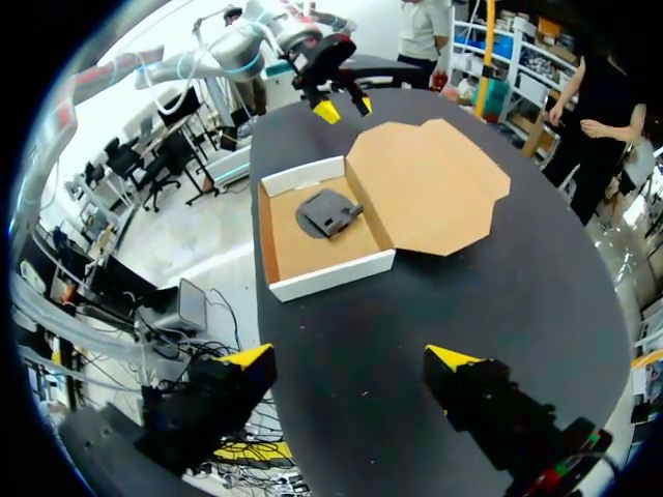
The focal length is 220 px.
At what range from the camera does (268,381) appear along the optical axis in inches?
3.81

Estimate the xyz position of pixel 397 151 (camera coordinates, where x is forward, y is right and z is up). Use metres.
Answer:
(0.296, 0.078, 0.176)

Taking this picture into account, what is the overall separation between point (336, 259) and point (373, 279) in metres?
0.05

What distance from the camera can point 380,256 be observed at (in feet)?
0.77

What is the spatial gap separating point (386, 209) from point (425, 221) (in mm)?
51

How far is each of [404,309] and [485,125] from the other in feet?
2.15

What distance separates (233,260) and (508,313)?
4.269 feet

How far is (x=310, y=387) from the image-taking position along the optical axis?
0.21 metres

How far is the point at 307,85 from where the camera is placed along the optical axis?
25.8cm

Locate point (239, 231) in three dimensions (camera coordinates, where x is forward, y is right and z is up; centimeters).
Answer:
(131.9, -71.5, 22.9)

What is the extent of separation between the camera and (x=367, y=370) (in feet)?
0.70

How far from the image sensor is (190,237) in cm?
137.0

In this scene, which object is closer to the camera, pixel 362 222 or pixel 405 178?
pixel 405 178

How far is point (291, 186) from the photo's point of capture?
34.5cm

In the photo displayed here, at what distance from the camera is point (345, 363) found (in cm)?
22.0

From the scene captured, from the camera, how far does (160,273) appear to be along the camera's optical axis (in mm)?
1254

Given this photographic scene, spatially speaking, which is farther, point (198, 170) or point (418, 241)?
point (198, 170)

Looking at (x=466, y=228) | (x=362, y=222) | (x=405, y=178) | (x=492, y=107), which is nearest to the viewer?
(x=466, y=228)

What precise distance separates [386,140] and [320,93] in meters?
0.14

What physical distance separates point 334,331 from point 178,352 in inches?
41.69

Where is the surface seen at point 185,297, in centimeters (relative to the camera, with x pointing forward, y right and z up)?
(82.5, -77.0, -15.4)

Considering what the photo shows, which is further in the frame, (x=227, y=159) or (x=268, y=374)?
(x=227, y=159)

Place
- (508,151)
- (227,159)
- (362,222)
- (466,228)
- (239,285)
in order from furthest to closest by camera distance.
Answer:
(227,159) > (239,285) > (508,151) > (362,222) > (466,228)
